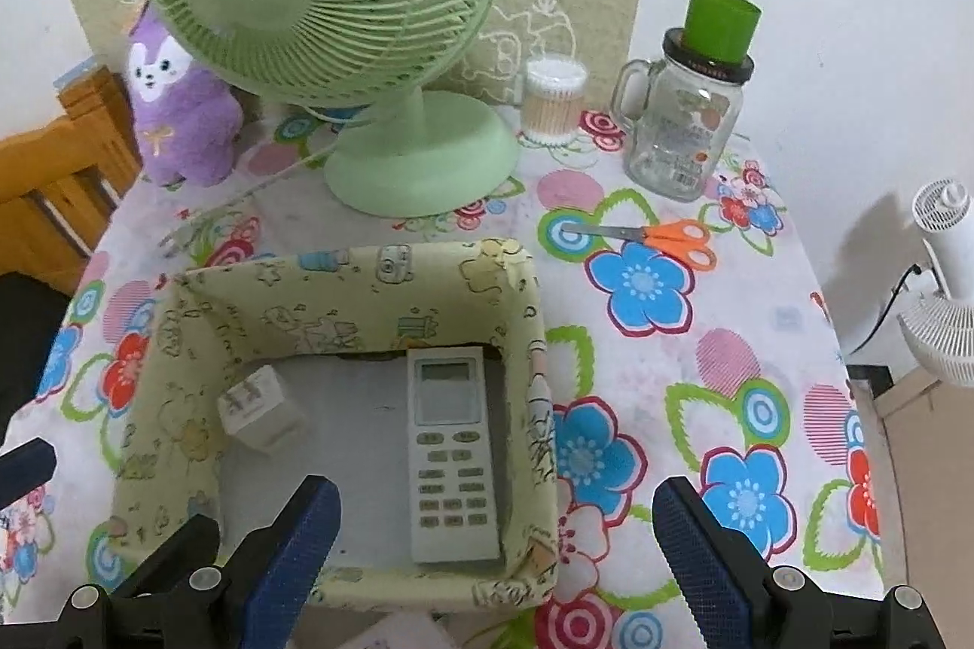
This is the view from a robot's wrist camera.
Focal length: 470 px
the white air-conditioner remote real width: 43 millimetres
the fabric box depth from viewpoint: 237 millimetres
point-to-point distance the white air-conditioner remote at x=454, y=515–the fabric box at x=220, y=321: 173 millimetres
